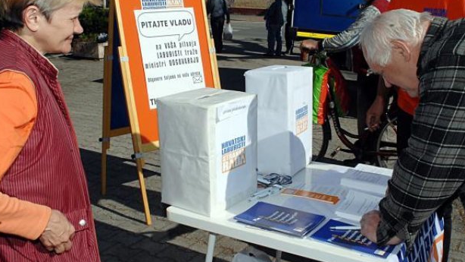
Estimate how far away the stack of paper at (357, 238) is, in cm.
193.0
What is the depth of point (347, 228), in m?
2.02
